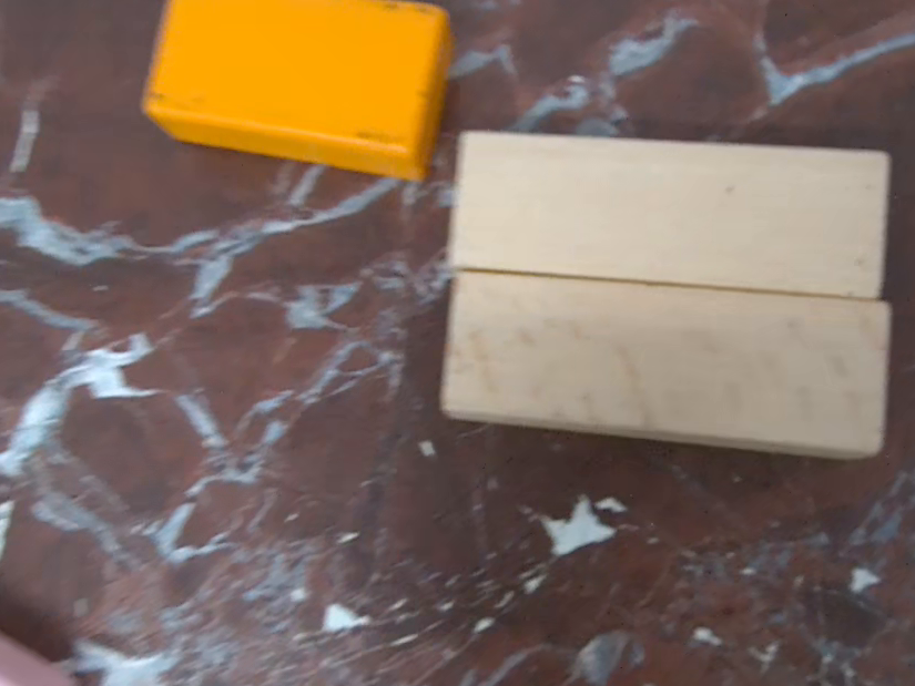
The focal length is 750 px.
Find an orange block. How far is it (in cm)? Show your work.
Location: (297, 75)
Endpoints: (154, 48), (444, 97)
Size in the image = √((444 - 154)² + (97 - 48)²) = 294 px
Actual size ≈ 6.1 cm
Distance = focal length × actual size / size in the image = 750 × 6.1 / 294 = 15.6 cm
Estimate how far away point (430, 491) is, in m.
0.151
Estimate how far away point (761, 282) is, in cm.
13.1
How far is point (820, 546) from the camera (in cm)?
13.9
